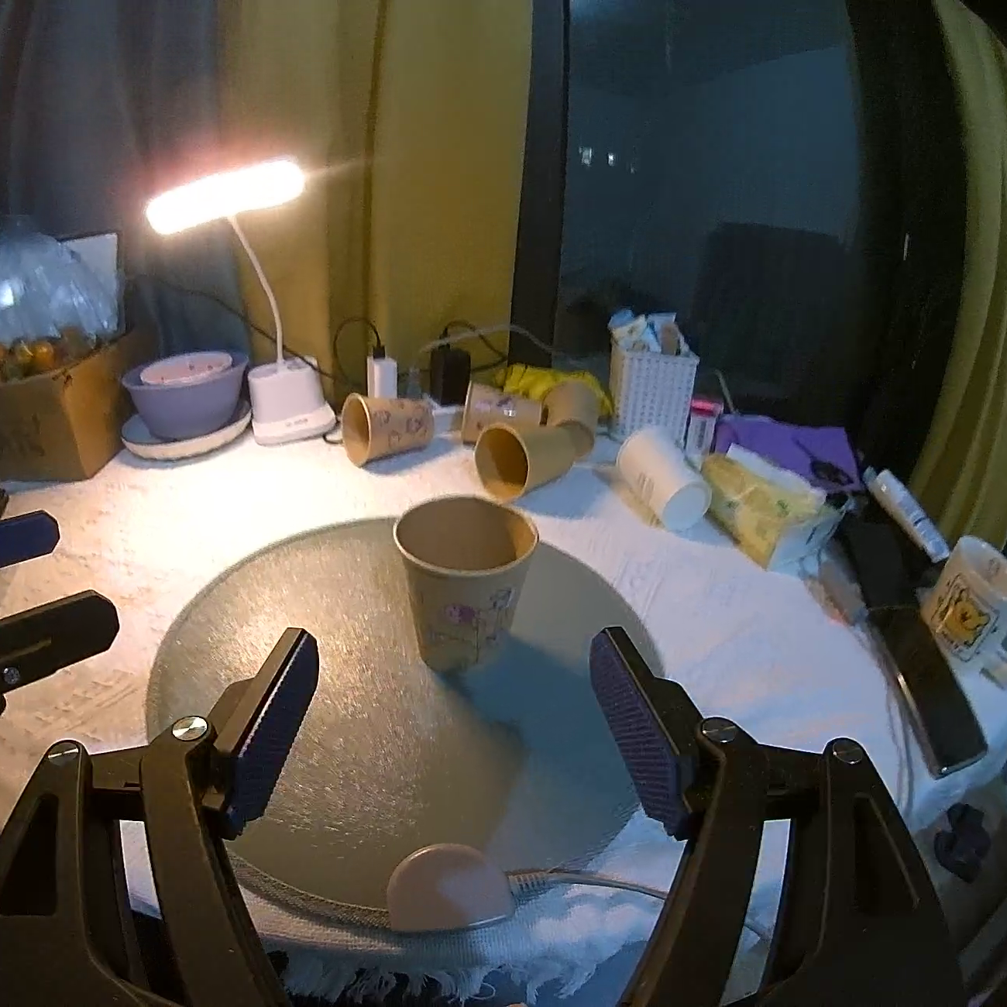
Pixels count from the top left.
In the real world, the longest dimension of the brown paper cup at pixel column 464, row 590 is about 9 cm.
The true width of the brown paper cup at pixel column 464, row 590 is 6 cm.
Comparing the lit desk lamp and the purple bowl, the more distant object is the lit desk lamp.
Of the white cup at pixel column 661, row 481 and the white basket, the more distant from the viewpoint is the white basket.
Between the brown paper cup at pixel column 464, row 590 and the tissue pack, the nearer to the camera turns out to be the brown paper cup.
